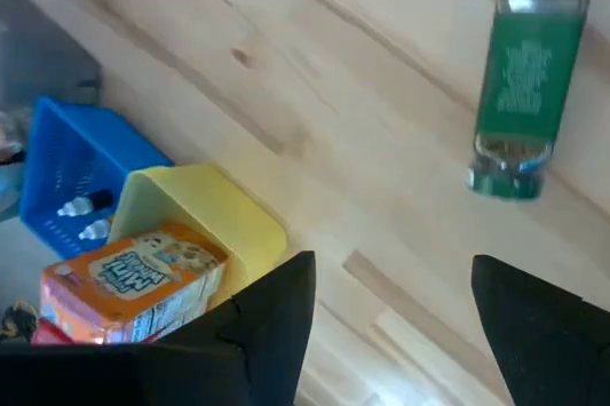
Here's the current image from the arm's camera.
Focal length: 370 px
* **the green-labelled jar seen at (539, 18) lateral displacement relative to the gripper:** 75 millimetres to the right
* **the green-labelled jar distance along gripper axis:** 101 millimetres
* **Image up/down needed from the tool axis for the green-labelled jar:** up
